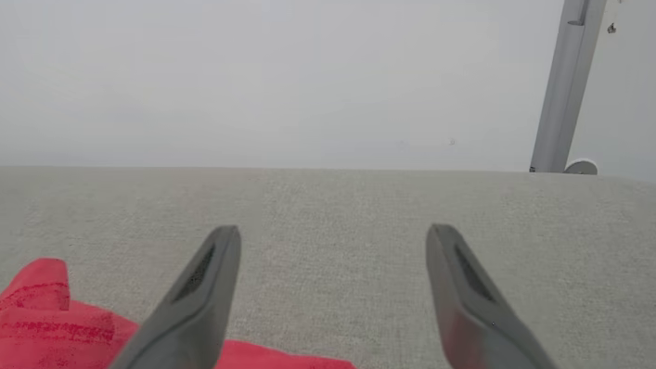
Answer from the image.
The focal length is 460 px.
Query: Depth reading at point (263, 69)?
Result: 573 millimeters
Query: Determine the distance from point (263, 69) to point (349, 39).
Result: 114 millimeters
Query: closer one? point (583, 195) / point (349, 39)
Result: point (583, 195)
Query: What depth does the camera see point (449, 210) at?
Result: 369 millimeters
Query: Point (164, 320) — depth?
Result: 78 millimeters
